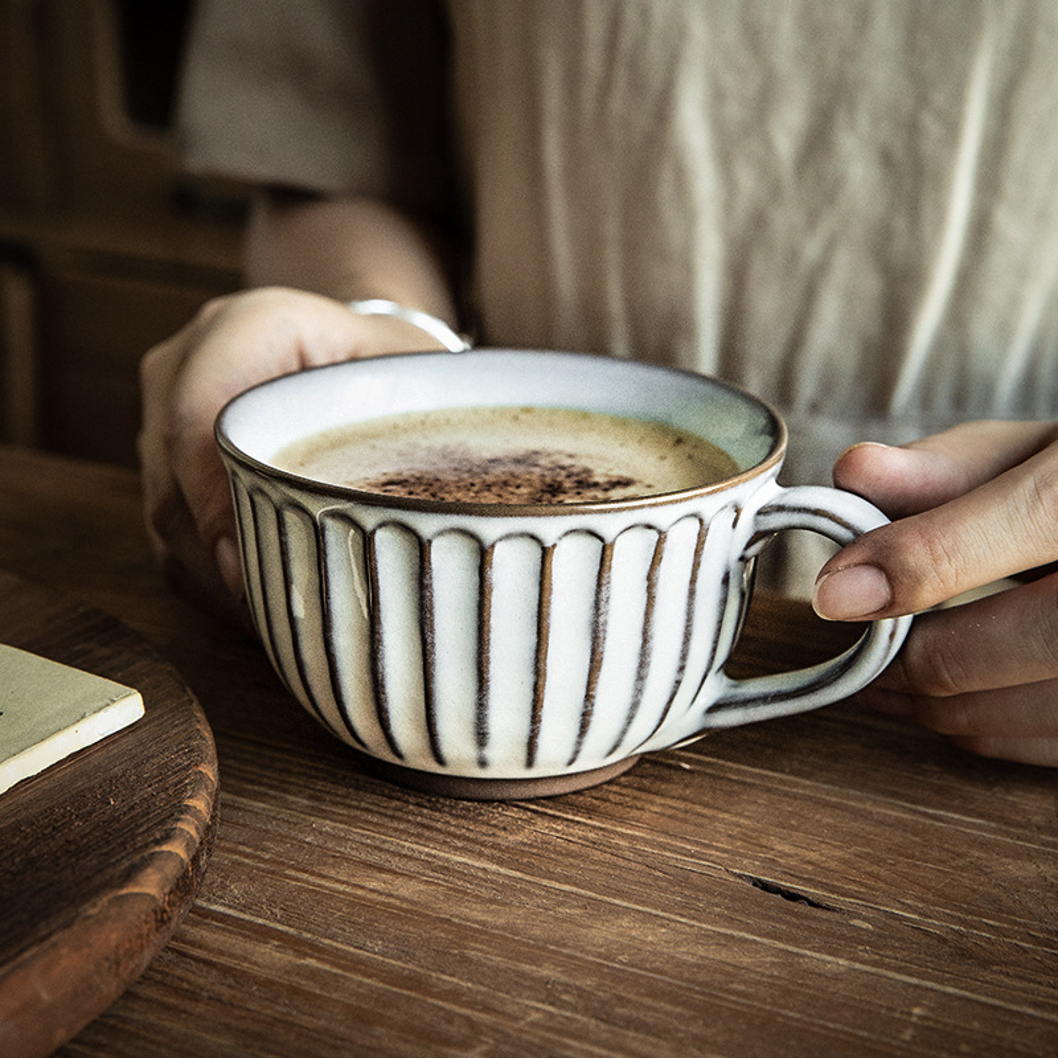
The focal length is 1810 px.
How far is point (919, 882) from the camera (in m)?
0.347
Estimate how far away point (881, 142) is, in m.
0.505
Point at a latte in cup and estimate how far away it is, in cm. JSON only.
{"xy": [512, 458], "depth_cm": 39.7}
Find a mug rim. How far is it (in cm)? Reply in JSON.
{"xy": [476, 505], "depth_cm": 32.3}
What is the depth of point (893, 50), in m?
0.492
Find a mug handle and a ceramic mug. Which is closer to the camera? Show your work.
Mug handle: pixel (839, 668), depth ≈ 36.2 cm
Ceramic mug: pixel (524, 582), depth ≈ 32.9 cm
Compare the depths: 32.9 < 36.2
Closer to the camera: ceramic mug
